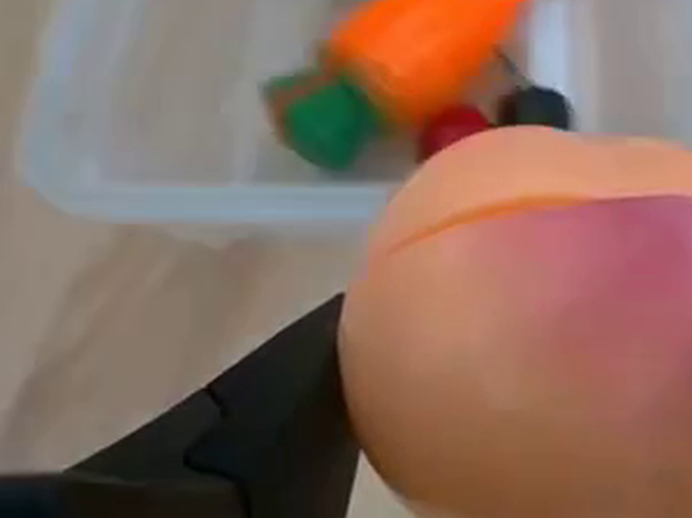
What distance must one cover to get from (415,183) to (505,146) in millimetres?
11

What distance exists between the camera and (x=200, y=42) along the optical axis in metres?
0.282

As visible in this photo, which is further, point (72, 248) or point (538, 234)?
point (72, 248)

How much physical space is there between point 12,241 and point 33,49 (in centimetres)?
7.8

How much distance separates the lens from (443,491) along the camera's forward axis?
0.256ft

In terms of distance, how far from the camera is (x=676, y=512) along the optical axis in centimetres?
7.4

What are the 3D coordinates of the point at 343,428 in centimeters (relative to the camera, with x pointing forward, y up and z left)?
(9.0, -2.0, 0.0)

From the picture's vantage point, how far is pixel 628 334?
0.069 m

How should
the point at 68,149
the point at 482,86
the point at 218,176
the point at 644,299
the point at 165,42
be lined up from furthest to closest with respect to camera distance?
the point at 165,42, the point at 218,176, the point at 482,86, the point at 68,149, the point at 644,299

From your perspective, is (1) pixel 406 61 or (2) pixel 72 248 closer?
(1) pixel 406 61

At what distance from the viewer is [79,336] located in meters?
0.255

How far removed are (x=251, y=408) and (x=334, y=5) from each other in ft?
0.741

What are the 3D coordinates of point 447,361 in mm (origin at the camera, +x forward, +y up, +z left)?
(74, -10, -10)

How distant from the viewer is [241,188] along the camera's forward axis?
0.591 ft

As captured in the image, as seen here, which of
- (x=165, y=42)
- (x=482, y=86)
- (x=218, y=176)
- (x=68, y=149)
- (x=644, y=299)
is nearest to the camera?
(x=644, y=299)

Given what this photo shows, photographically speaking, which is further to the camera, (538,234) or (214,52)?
(214,52)

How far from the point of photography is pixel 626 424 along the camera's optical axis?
7.0cm

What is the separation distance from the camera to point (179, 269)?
254 millimetres

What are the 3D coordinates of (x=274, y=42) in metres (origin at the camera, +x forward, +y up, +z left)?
(0.274, 0.078, 0.025)

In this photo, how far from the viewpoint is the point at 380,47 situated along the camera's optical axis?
213 mm

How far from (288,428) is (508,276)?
25 millimetres

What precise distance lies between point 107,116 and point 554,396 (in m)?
0.243

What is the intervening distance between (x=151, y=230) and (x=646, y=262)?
212mm
